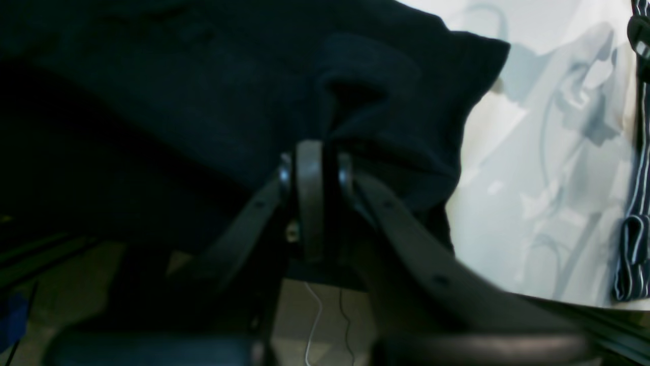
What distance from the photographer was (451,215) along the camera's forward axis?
23.6 centimetres

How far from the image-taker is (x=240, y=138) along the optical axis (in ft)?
0.565

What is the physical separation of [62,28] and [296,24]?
0.424 feet

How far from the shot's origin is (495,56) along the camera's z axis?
21.0 cm

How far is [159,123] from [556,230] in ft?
1.139

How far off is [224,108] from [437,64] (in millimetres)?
153

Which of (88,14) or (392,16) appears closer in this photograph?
(88,14)

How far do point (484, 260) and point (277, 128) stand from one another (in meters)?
0.212

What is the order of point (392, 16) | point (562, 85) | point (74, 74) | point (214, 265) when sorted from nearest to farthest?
point (214, 265), point (74, 74), point (392, 16), point (562, 85)

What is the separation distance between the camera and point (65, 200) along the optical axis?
151mm

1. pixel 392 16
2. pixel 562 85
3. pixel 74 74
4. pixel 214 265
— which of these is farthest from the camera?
pixel 562 85

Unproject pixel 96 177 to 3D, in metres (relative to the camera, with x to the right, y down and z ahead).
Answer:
(-0.129, -0.004, 0.155)

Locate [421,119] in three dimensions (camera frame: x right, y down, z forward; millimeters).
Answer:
(68, -45, 196)

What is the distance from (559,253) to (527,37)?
0.207 meters

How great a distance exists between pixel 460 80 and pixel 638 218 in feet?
0.941

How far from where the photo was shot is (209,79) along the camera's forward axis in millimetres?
171

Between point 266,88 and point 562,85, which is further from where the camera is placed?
point 562,85

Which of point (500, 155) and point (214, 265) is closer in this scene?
point (214, 265)

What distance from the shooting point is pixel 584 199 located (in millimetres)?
277

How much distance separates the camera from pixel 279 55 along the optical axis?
182mm

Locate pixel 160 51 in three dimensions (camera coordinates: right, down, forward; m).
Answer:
(-0.096, -0.077, 0.162)

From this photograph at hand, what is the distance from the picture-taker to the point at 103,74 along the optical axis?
15.0 centimetres

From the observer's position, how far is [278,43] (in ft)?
0.597
